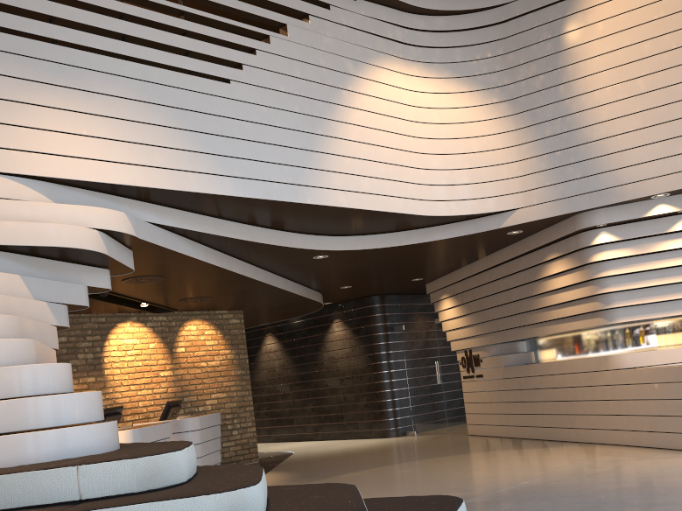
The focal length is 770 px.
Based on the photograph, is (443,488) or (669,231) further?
(669,231)

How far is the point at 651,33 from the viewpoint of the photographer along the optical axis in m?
8.23

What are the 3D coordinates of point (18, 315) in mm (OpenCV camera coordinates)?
(-2190, 413, 5309)

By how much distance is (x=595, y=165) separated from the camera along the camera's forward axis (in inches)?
332

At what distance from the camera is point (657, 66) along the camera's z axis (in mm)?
8165

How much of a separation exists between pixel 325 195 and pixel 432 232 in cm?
210

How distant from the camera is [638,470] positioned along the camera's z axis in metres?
6.95

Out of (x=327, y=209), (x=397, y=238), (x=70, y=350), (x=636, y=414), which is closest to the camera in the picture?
(x=327, y=209)

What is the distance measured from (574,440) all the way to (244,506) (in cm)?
745

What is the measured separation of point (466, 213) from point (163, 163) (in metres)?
3.78

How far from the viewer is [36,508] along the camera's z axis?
3.46 metres

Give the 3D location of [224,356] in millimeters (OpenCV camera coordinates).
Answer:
(-1889, 1643, 12494)

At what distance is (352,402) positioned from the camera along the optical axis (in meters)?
14.8

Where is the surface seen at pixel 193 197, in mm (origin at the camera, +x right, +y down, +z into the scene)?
(-1276, -497, 6852)

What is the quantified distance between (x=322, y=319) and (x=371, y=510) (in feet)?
36.5

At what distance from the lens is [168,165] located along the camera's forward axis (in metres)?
6.55

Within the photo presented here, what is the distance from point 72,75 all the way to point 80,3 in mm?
650

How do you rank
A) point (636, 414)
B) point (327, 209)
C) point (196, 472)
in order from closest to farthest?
point (196, 472), point (327, 209), point (636, 414)

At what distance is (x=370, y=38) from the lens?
341 inches

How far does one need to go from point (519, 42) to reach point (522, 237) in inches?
92.6

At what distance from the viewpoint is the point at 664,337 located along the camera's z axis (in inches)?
356

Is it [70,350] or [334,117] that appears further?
[70,350]
